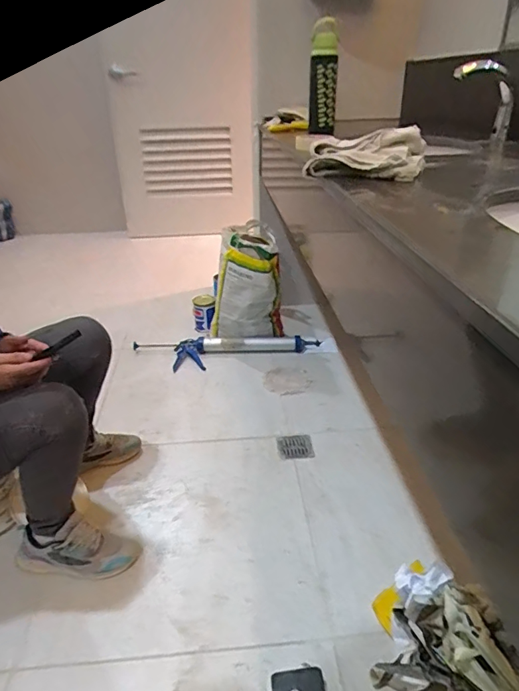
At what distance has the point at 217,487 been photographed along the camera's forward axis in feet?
4.181

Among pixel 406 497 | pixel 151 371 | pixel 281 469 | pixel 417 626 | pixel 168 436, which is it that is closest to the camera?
pixel 417 626

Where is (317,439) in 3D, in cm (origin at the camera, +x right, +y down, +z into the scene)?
(18.0, 29.3, 145.0)

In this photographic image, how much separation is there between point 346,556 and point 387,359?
0.992 meters

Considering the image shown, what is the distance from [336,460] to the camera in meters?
1.358

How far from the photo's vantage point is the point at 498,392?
1522 millimetres

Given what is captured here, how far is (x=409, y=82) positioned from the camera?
72.61 inches

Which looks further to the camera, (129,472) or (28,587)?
(129,472)

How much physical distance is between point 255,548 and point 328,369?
2.720 feet

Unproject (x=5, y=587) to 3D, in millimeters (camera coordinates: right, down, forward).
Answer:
(-568, 541, 1045)

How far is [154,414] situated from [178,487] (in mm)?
404

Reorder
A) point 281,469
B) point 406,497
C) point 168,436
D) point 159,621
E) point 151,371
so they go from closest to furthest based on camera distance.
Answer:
point 159,621 → point 406,497 → point 281,469 → point 168,436 → point 151,371

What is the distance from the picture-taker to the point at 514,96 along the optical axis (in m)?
1.130

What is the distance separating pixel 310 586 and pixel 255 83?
1.887 metres

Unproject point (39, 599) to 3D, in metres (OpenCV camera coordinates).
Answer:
(-0.481, 0.555, 1.021)

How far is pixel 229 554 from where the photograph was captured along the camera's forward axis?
1.088 m

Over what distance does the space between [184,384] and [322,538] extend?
85.8 cm

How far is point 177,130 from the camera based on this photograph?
261.5 cm

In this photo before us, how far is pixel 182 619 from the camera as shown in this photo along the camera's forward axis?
96.2 centimetres

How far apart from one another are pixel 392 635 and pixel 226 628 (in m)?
0.327

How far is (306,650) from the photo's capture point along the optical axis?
0.904 metres

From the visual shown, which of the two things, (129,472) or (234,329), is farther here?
(234,329)

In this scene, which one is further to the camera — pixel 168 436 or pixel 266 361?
pixel 266 361
